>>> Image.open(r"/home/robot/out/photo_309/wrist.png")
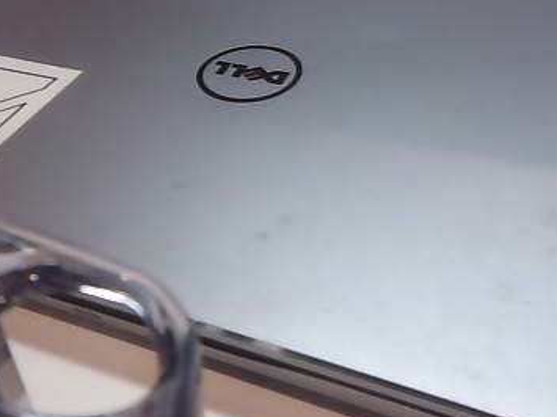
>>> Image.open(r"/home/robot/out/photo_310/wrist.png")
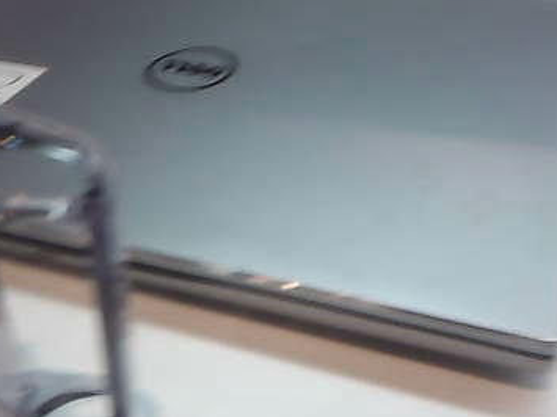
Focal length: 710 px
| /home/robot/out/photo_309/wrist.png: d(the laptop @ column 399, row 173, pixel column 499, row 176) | 29 mm. |
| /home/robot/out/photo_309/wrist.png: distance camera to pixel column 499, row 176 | 217 mm. |
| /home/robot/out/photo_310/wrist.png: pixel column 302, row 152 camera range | 259 mm. |
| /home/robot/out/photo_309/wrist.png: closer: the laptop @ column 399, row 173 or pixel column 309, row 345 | Pixel column 309, row 345. |
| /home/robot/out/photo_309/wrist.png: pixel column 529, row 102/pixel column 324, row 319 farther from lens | Pixel column 529, row 102. |
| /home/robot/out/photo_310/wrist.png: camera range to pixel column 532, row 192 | 236 mm. |
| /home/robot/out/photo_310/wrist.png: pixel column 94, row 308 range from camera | 227 mm. |
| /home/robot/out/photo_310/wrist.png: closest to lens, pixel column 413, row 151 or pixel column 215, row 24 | Pixel column 413, row 151. |
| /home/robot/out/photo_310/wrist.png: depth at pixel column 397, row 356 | 211 mm. |
